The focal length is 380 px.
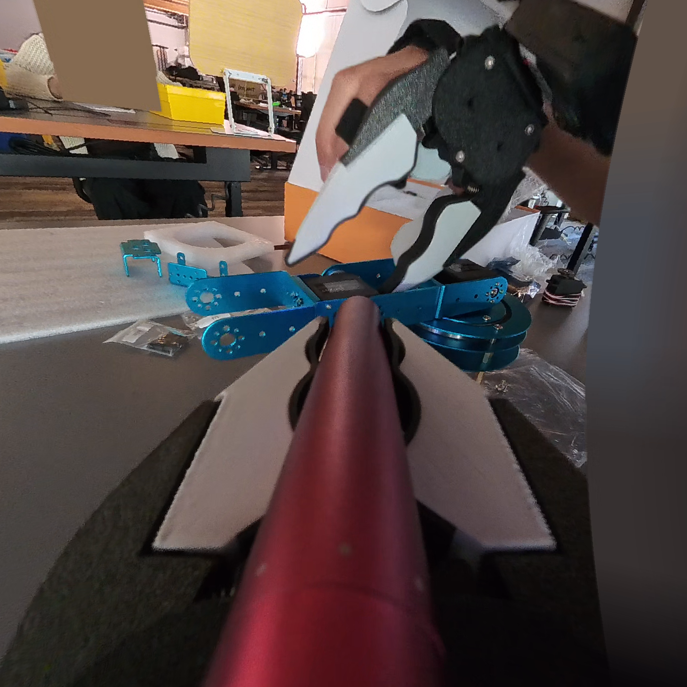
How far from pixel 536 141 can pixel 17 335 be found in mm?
399

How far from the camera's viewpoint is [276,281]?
0.854ft

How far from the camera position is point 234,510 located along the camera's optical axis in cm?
6.8

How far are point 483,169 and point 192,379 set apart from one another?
24.8cm

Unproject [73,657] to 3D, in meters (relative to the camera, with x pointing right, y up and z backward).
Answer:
(-0.035, -0.041, -0.050)

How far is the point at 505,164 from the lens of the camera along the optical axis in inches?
8.89

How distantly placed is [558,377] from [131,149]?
1.353 meters

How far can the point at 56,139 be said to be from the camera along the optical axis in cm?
119.7

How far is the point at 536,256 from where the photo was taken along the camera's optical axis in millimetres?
615

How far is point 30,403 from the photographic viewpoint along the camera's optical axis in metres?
0.263

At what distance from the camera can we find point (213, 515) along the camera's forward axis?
67 mm

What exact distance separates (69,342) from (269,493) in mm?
331

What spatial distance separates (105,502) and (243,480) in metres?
0.024

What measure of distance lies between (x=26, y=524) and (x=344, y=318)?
19.4 cm

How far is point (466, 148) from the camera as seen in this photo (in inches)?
8.54

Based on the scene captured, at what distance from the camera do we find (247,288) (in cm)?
25.5

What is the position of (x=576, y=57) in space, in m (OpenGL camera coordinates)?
(0.088, 0.106, -0.144)

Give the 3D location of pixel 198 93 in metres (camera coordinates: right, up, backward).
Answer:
(-0.489, 0.849, -1.373)
